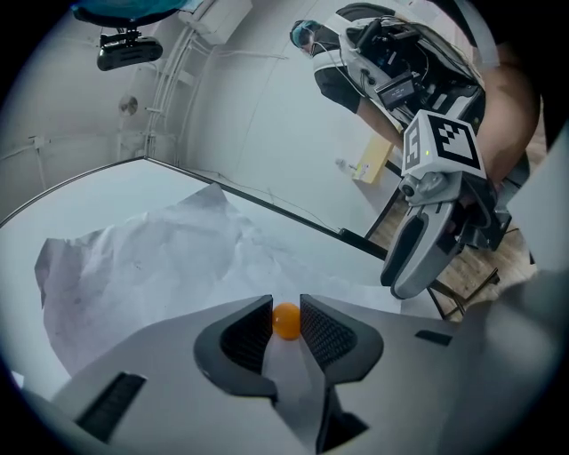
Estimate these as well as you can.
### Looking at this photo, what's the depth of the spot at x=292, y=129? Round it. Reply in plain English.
The spot at x=292, y=129 sits about 1.4 meters away.

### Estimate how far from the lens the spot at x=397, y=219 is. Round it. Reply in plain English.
Roughly 1.4 meters from the viewpoint.

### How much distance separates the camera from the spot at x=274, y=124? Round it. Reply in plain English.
Around 1.4 meters.

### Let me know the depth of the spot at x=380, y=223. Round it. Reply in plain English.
1.6 meters or so.

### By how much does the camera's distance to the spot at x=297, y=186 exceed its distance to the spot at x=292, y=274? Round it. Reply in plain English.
1.5 meters more distance.

